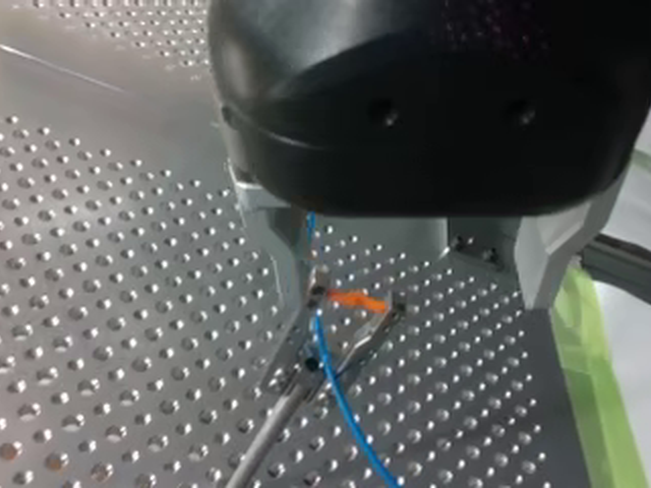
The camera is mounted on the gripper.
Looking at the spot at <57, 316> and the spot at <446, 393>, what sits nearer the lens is the spot at <57, 316>.
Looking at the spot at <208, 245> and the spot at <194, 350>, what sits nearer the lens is the spot at <194, 350>.
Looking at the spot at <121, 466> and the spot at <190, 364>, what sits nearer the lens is the spot at <121, 466>.
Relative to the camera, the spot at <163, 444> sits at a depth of 31.1 cm.
